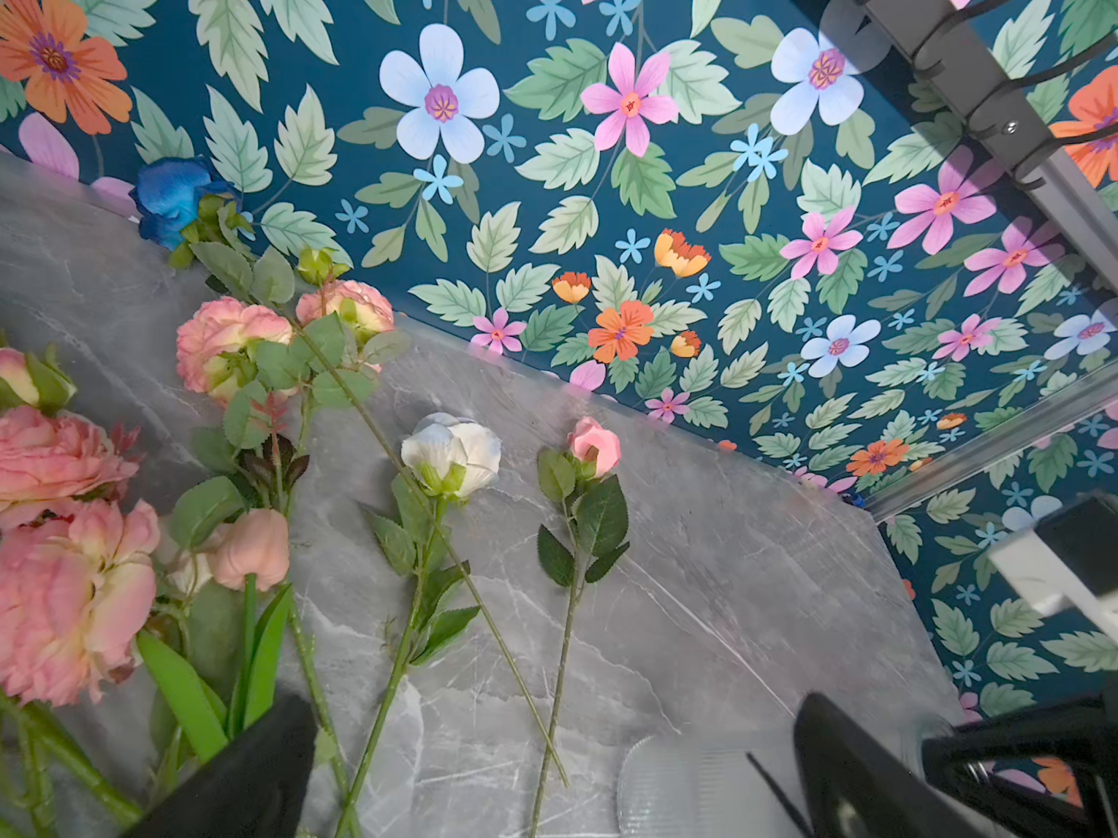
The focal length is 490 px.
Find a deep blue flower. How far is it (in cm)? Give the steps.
Position in the image: (173, 180)
Opposite edges: (138, 227), (207, 162)
Size in the image = √((207 − 138)² + (227 − 162)²) = 95 px
Physical size ≈ 6.6 cm
Distance from the camera = focal length × physical size / size in the image = 490 × 6.6 / 95 = 34.0 cm
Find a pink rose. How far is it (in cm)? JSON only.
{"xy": [71, 579], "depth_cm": 19.1}
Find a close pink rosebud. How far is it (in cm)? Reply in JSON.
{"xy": [251, 552], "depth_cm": 25.3}
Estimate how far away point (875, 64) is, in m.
0.371
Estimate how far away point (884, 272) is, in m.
0.506
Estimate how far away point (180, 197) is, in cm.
34.8
